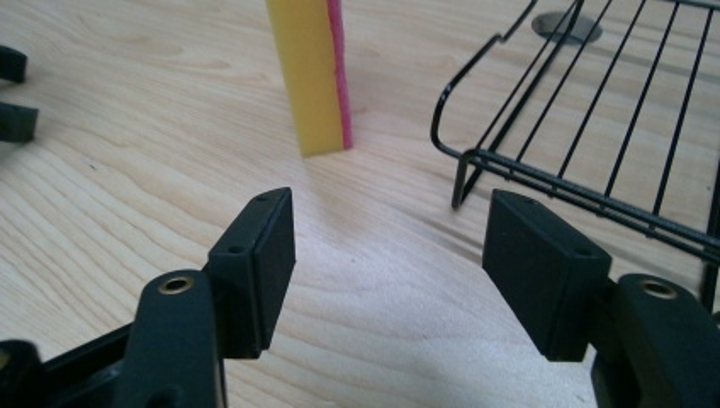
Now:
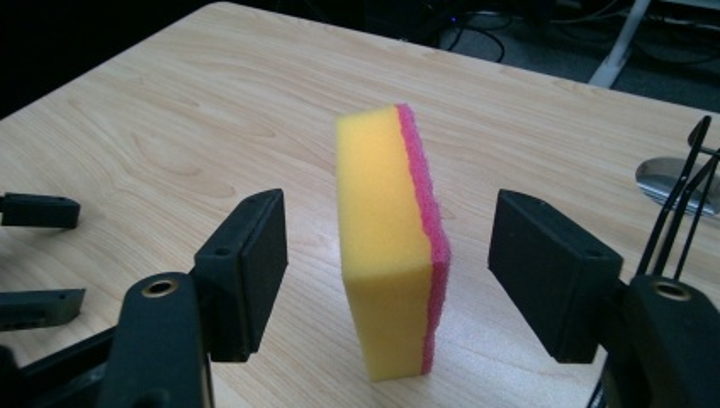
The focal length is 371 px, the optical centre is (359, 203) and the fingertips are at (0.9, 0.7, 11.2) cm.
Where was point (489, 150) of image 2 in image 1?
[412, 12]
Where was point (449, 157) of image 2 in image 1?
[377, 18]
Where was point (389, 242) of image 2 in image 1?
out of view
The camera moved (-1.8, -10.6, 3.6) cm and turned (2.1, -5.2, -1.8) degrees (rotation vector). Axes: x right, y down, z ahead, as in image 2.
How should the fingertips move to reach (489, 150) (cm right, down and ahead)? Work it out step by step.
Match in image 1: (412, 12)
Lens distortion: small
Corrected for the turn = (412, 12) rotated by (-2.1, 5.2, 1.8) degrees = (451, 28)
Disparity in y = 28 - 150 = -122 px
Pixels from centre = 28 - 203 = -175 px
Depth = (focal length × move down - pixels from centre × move ahead) / disparity = (371 × (-10.6) - (-175) × 3.6) / (-122) = (-3932.6 - (-630)) / (-122) = -3302.6 / (-122) = 27.1 cm
Right of the camera = (x - centre x) × depth / focal length = (489 - 359) × 27.1 / 371 = 9.5 cm
Down from the camera = (y - centre y) × depth / focal length = (150 - 203) × 27.1 / 371 = -3.9 cm
From the fingertips = (right, down, depth) - fingertips = (9.5, -3.9, 27.1) - (0.9, 0.7, 11.2) = (8.6, -4.6, 15.9) cm
Between the fingers? no
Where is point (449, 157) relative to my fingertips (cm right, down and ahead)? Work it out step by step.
Match in image 1: (377, 18)
Lens distortion: small
Corrected for the turn = (377, 18) rotated by (-2.1, 5.2, 1.8) degrees = (416, 34)
Disparity in y = 34 - 157 = -123 px
Pixels from centre = 34 - 203 = -169 px
Depth = (focal length × move down - pixels from centre × move ahead) / disparity = (371 × (-10.6) - (-169) × 3.6) / (-123) = (-3932.6 - (-608.4)) / (-123) = -3324.2 / (-123) = 27.0 cm
Right of the camera = (x - centre x) × depth / focal length = (449 - 359) × 27.0 / 371 = 6.5 cm
Down from the camera = (y - centre y) × depth / focal length = (157 - 203) × 27.0 / 371 = -3.3 cm
From the fingertips = (right, down, depth) - fingertips = (6.5, -3.3, 27.0) - (0.9, 0.7, 11.2) = (5.6, -4.0, 15.8) cm
Between the fingers? no
